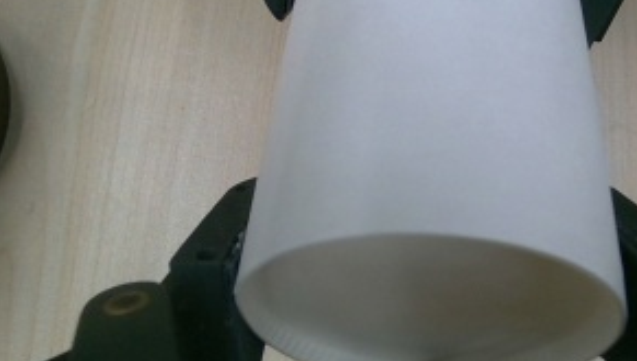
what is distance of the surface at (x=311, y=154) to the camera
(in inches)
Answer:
2.6 inches
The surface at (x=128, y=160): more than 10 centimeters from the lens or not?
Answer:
yes
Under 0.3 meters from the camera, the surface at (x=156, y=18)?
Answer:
yes
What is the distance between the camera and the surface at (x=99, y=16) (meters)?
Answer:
0.181 meters
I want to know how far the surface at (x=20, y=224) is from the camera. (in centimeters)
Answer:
16.4 centimeters
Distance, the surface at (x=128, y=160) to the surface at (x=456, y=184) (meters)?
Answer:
0.139 meters
